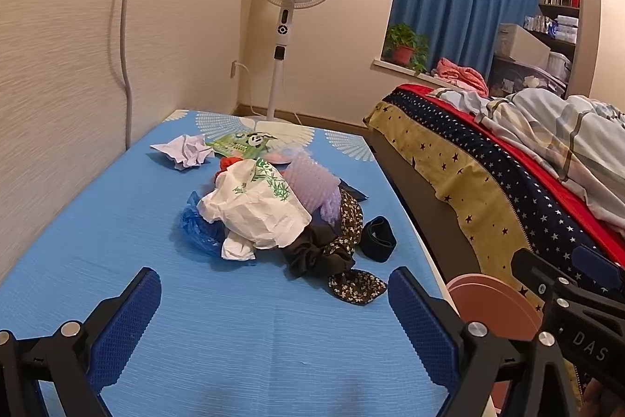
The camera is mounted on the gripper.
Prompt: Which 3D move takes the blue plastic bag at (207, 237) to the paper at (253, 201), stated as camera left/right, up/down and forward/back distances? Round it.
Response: right: 5 cm, then up: 4 cm, then back: 0 cm

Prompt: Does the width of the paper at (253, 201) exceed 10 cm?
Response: no

